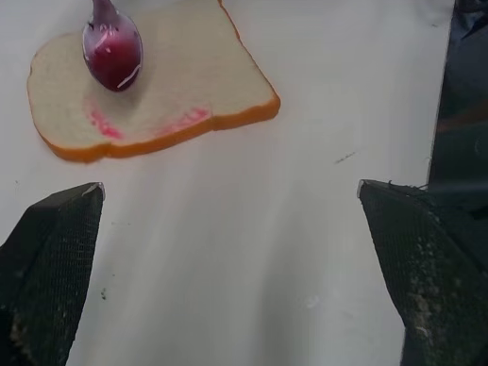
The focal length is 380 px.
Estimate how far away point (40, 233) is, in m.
0.07
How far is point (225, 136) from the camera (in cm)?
21.1
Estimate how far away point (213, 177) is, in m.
0.20
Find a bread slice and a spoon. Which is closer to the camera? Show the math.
Bread slice: at (198, 84), depth ≈ 22.1 cm
Spoon: at (112, 48), depth ≈ 17.8 cm
Compare the depths: 17.8 < 22.1
Closer to the camera: spoon
